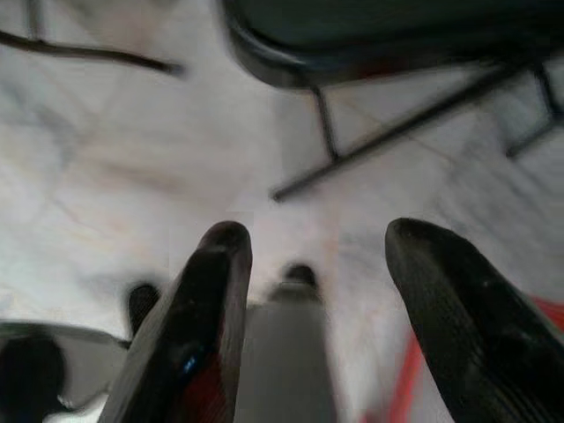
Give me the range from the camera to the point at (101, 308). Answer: 66.3 centimetres
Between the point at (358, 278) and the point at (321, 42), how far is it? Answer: 45.7 centimetres
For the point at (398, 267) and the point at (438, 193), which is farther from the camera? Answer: the point at (438, 193)
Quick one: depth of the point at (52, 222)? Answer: 69.3 centimetres
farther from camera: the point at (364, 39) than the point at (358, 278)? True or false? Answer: false
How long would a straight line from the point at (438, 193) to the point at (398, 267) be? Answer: 61.8 centimetres
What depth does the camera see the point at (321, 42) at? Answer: 27.7 centimetres
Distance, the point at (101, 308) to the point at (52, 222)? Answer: 19.8 centimetres
